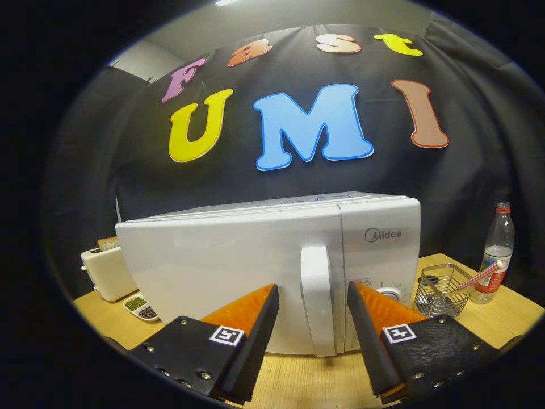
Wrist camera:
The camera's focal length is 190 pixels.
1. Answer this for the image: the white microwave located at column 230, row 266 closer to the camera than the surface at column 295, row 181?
yes
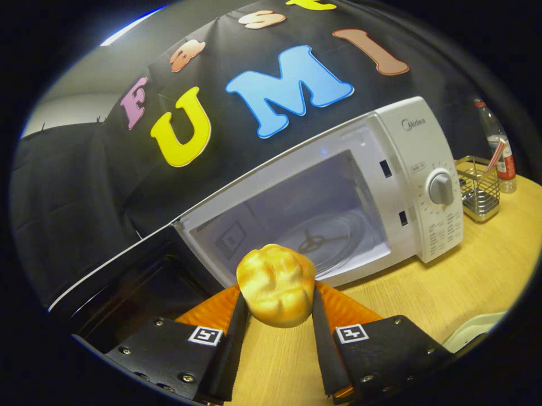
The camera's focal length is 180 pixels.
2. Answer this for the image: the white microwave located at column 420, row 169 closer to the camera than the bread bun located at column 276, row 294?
no
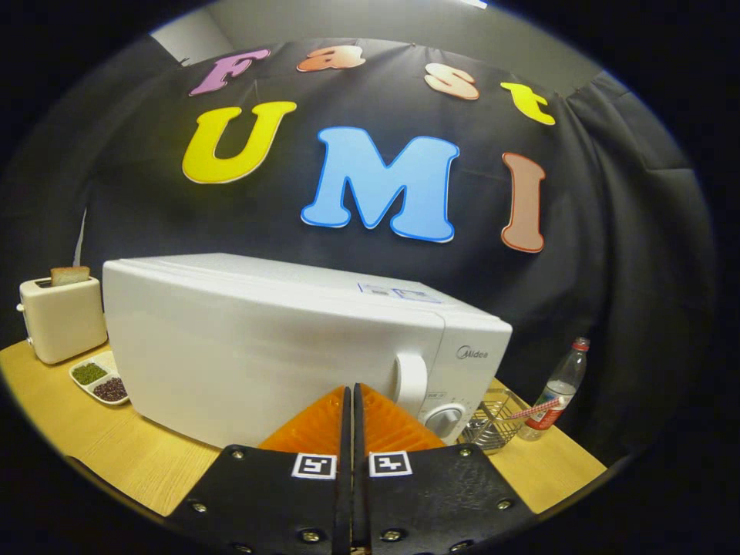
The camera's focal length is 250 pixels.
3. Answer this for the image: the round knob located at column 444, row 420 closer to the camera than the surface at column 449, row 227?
yes
